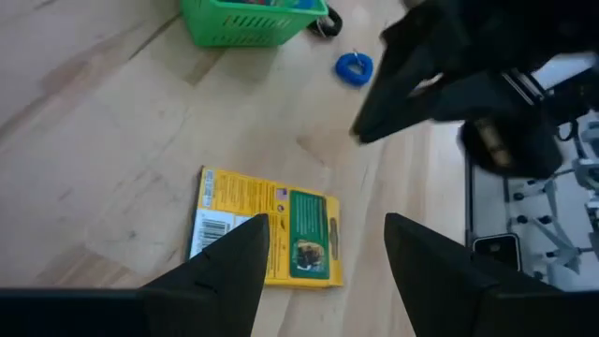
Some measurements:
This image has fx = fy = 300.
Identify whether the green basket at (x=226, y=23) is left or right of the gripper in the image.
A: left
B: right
A
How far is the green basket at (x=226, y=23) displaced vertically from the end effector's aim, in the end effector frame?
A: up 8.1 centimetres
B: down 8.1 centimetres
A
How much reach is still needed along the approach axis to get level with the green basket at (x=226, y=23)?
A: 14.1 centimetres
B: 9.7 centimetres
A
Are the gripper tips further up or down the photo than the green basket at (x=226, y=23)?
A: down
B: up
A
